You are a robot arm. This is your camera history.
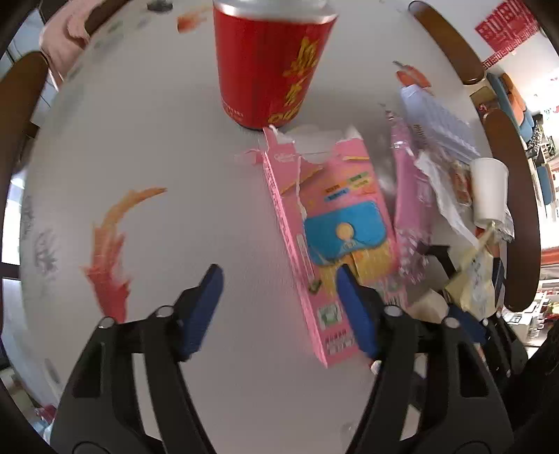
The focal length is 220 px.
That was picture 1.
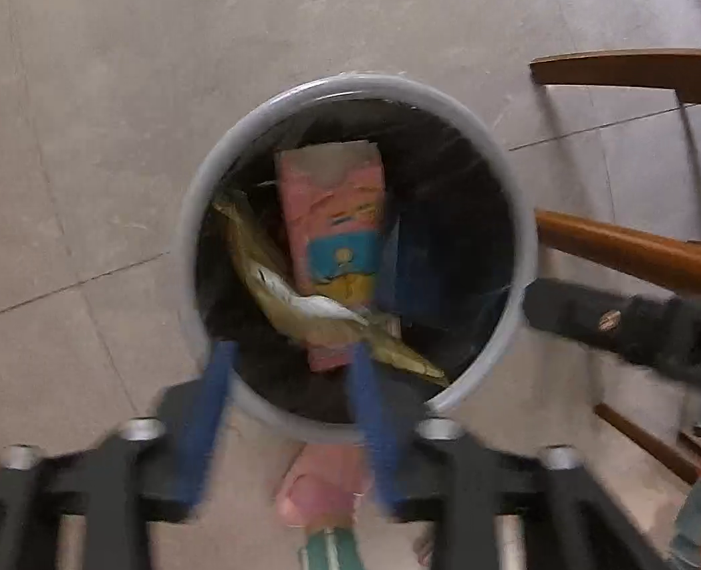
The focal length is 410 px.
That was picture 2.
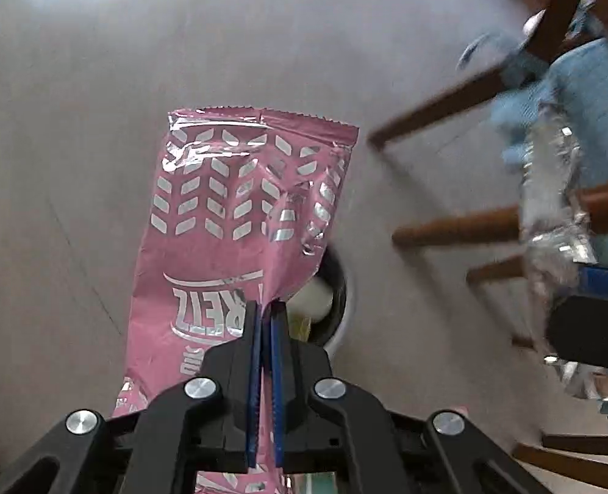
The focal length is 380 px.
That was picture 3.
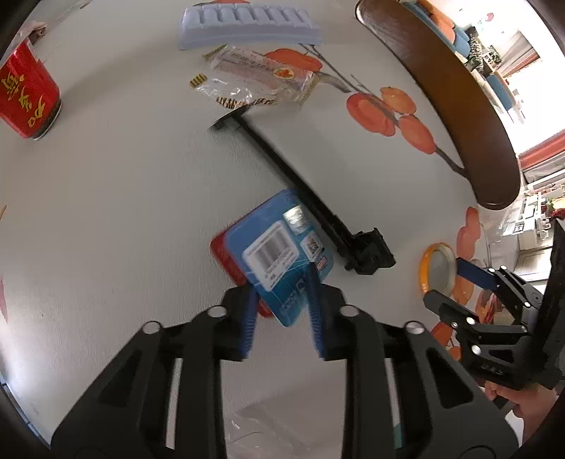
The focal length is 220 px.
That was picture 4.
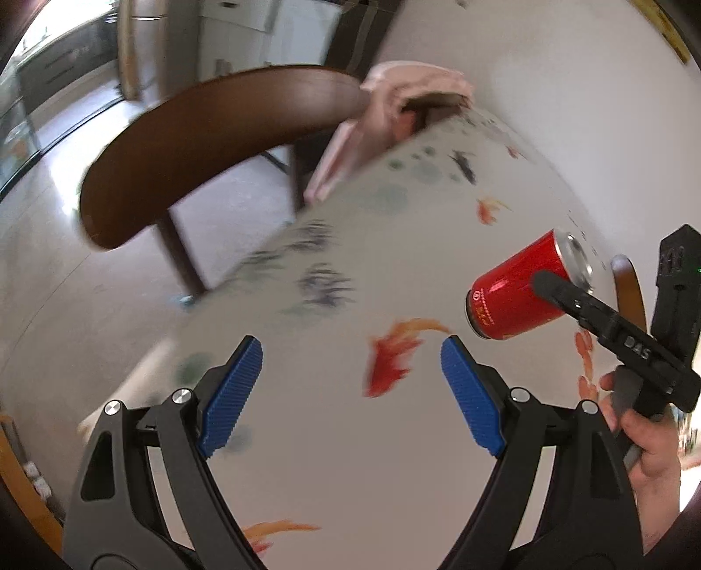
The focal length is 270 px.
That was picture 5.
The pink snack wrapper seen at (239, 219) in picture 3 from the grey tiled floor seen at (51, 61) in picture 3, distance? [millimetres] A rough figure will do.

It comes to 915 millimetres.

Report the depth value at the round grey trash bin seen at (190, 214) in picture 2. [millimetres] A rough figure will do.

Roughly 205 millimetres from the viewpoint.

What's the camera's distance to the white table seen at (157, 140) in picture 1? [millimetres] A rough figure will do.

It's roughly 140 millimetres from the lens.

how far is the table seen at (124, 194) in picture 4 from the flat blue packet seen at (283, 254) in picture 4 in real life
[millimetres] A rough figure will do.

Just about 113 millimetres.

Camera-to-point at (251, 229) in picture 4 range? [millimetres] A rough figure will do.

109 millimetres or so.

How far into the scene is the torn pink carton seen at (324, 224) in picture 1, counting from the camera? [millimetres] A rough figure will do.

Depth: 128 millimetres.

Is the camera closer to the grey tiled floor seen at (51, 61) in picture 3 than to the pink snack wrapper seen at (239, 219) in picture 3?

No

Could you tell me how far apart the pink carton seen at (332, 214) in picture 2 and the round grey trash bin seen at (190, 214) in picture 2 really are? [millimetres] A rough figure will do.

roughly 102 millimetres

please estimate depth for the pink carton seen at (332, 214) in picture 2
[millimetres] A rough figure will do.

Roughly 276 millimetres from the viewpoint.

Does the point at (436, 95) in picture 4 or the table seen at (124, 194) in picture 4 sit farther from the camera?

The point at (436, 95) in picture 4 is further.

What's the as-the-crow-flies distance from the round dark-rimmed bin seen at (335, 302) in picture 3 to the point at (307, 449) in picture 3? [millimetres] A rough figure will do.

Somewhere around 455 millimetres.

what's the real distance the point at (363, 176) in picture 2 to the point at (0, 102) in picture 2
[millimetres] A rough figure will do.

About 463 millimetres apart.

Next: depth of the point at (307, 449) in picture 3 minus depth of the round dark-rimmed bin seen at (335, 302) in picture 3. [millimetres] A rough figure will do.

-451 millimetres.

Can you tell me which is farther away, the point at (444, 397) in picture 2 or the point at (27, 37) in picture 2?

The point at (27, 37) in picture 2 is further away.

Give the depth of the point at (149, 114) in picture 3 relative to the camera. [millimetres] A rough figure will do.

Looks like 709 millimetres.

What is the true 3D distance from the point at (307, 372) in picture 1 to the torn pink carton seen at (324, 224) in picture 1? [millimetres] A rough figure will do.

It comes to 117 millimetres.

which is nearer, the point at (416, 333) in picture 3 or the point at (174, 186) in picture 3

The point at (174, 186) in picture 3, I think.

